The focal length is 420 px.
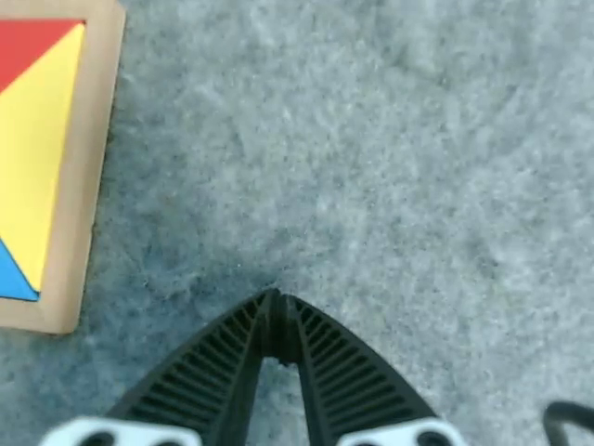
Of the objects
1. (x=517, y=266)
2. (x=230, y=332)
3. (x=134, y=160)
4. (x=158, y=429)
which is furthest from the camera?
(x=134, y=160)

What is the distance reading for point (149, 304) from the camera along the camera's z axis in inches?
5.64

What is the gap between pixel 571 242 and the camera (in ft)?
0.420

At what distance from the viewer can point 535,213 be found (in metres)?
0.131

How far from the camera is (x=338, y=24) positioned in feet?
0.482

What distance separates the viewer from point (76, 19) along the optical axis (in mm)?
152

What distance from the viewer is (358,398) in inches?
3.40

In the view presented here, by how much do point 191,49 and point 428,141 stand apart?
0.091 metres

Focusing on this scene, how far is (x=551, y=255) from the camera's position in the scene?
0.128m

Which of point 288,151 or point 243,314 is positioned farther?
point 288,151

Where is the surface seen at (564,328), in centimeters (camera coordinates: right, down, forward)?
(7.7, 3.1, 12.6)

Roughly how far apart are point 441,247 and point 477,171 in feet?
0.089

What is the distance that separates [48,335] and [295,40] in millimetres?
135

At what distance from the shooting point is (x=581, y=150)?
5.15 inches

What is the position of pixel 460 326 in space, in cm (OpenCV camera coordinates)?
(4.7, 3.2, 13.0)

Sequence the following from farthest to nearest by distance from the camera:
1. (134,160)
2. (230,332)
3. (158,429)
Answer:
(134,160)
(230,332)
(158,429)

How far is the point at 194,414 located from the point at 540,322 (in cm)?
10.3

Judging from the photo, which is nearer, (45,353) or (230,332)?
(230,332)

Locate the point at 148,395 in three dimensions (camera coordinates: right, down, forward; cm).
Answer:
(-3.2, 3.4, 8.4)

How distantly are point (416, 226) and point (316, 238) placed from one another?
3.3cm

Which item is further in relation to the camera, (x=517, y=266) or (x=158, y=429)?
(x=517, y=266)

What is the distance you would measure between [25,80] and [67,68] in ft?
0.055

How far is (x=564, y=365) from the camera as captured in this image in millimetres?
124
